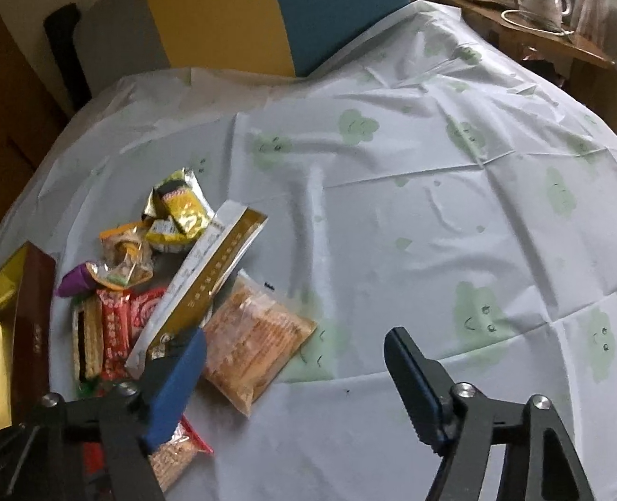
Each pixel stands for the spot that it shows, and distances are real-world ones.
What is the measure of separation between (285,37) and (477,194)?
72.6 centimetres

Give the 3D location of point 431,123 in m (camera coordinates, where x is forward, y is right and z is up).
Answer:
(0.284, 0.140, 0.142)

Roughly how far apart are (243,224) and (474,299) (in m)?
0.19

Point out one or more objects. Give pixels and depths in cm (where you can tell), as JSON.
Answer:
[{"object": "teapot", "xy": [542, 1]}, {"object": "orange biscuit packet", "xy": [253, 341], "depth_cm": 18.2}, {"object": "pale tablecloth", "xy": [415, 213], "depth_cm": 23.3}]

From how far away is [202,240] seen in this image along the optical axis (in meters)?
0.23

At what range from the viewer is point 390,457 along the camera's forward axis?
142mm

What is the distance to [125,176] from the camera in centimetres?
34.4

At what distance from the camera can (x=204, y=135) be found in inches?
13.77

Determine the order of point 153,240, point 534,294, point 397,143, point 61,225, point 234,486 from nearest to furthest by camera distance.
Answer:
point 234,486
point 534,294
point 153,240
point 397,143
point 61,225

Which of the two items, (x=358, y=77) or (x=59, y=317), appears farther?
(x=358, y=77)

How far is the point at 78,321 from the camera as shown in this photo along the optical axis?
0.21 metres

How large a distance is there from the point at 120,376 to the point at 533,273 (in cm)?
34.3

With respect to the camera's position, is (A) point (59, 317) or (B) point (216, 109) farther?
(B) point (216, 109)

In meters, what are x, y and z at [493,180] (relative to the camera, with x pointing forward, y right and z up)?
(0.233, 0.178, 0.067)

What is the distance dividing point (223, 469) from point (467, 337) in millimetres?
191

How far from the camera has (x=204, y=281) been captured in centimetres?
21.2

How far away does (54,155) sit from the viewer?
547mm

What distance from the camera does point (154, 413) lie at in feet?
0.20
